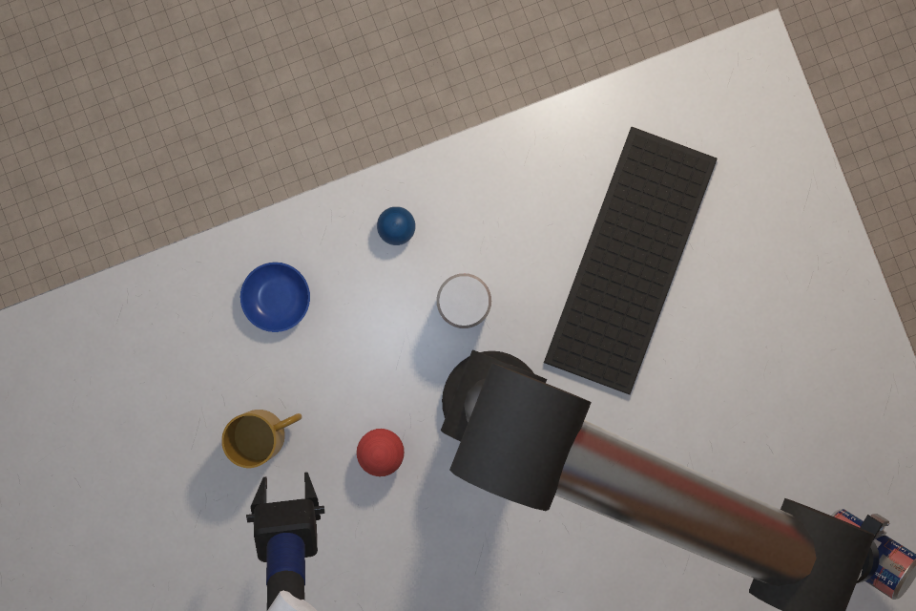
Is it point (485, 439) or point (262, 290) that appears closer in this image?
point (485, 439)

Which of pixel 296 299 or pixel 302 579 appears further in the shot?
pixel 296 299

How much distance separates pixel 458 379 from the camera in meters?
1.737

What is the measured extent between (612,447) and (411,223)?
0.577 meters

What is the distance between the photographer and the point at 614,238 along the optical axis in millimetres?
1758

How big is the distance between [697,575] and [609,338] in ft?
1.179

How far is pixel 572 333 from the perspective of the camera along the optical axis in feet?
5.760

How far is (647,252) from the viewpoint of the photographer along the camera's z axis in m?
1.761

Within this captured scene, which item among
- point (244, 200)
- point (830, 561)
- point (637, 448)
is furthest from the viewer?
point (244, 200)

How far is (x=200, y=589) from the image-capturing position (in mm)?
1767

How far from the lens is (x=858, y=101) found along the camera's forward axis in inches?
107.05

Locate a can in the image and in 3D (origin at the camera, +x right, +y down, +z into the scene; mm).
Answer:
[464,301], at (8, -6, 1664)

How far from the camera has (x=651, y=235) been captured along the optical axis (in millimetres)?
1758

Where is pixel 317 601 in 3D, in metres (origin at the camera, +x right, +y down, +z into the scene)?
(-0.200, 0.420, 1.766)

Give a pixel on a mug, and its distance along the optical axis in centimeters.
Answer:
[255, 437], 176.7 centimeters

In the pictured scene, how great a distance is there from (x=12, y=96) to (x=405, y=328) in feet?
4.578

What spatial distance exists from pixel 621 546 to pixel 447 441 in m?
0.288

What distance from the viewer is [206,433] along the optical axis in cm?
177.1

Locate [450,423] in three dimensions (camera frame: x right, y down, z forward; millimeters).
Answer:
(-9, 155, 1639)
